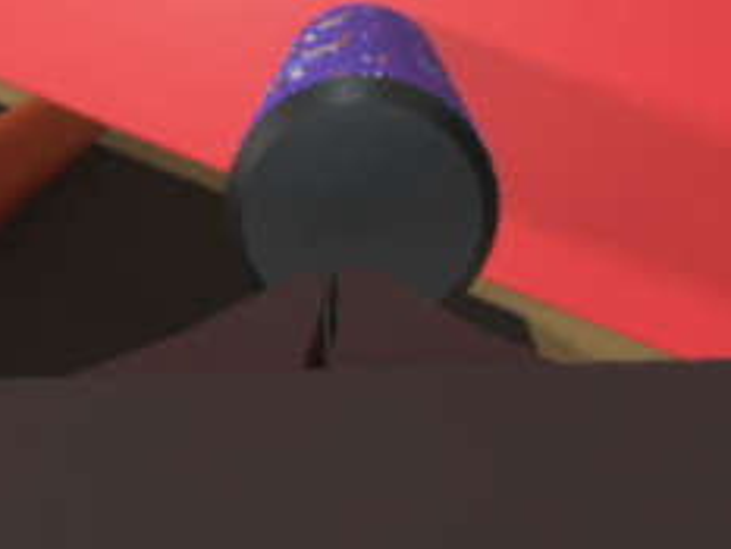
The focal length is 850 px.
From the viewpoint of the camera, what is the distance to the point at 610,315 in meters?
0.32

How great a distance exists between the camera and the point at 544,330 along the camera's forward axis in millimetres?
1331

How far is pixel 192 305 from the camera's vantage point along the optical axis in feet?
3.04

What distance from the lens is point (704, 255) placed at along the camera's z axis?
30.8 cm

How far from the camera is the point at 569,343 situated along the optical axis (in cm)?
134.0

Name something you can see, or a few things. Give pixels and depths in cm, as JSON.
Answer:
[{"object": "can", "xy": [362, 164], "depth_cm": 15.4}]
